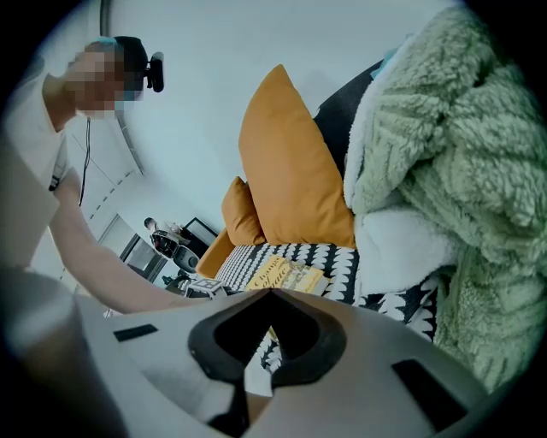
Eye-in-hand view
distance from camera to the book at column 286, row 276 = 29 cm
measured depth of point column 368, row 270 = 17 cm
camera-to-point column 297, row 170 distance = 26 cm
